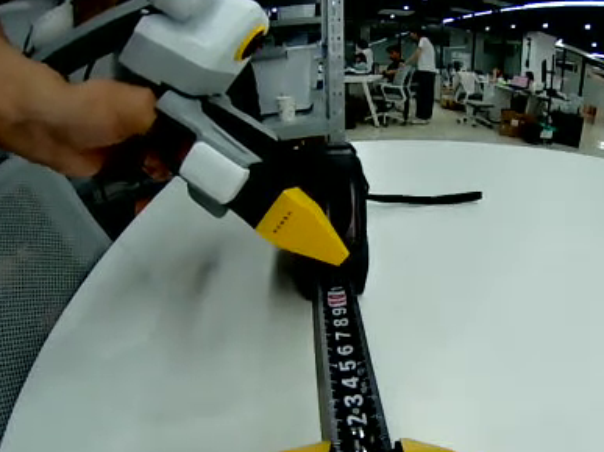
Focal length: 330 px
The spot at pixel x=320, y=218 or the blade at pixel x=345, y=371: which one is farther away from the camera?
the spot at pixel x=320, y=218
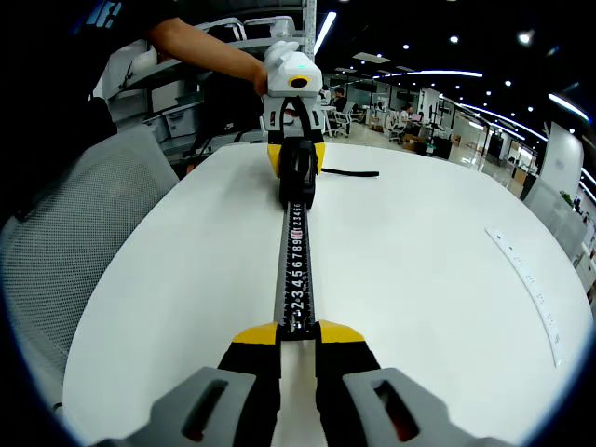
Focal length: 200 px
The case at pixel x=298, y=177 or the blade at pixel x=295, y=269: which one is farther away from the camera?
the case
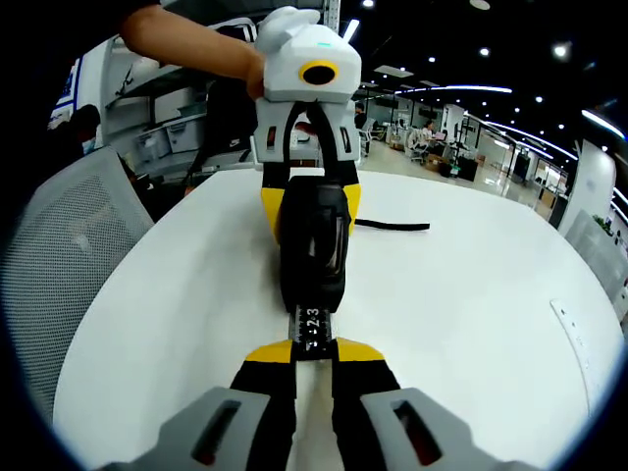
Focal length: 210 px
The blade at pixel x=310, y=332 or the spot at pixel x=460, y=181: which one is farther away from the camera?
the spot at pixel x=460, y=181
